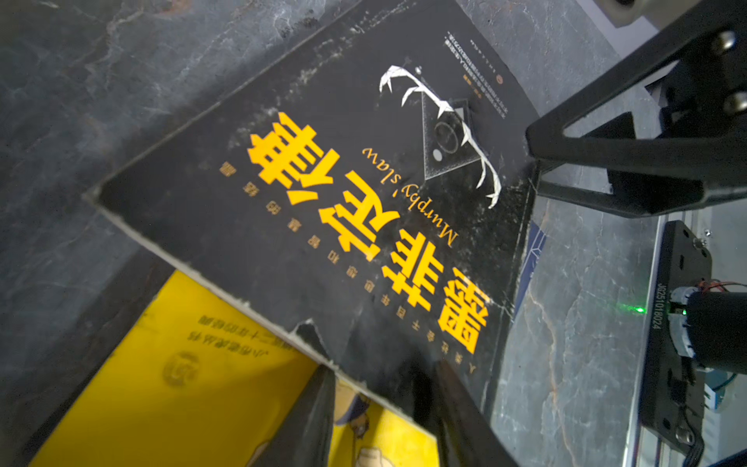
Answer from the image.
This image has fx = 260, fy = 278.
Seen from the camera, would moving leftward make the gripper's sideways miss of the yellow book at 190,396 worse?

No

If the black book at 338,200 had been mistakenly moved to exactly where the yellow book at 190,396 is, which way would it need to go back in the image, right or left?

Right

